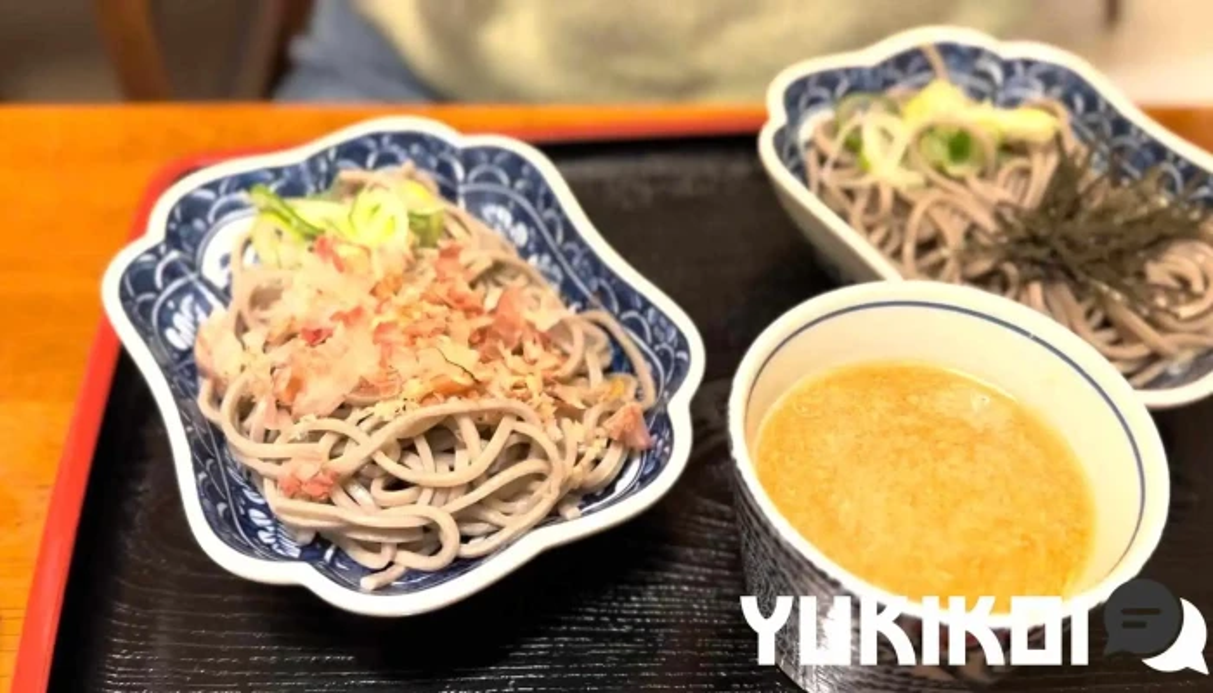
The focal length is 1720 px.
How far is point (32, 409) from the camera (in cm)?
49.0
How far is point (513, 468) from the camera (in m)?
0.440
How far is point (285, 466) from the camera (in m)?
0.435
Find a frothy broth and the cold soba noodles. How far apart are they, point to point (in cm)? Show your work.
Frothy broth: pixel (929, 484), depth ≈ 41.6 cm
Cold soba noodles: pixel (411, 378), depth ≈ 44.2 cm
Difference across the image ≈ 13.1 cm
Depth difference = 44.2 − 41.6 = 2.6 cm
Straight-line distance = √(difference across the image² + depth difference²) = √(13.1² + 2.6²) = 13.4 cm
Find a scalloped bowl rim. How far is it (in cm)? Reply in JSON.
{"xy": [498, 558], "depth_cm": 40.8}
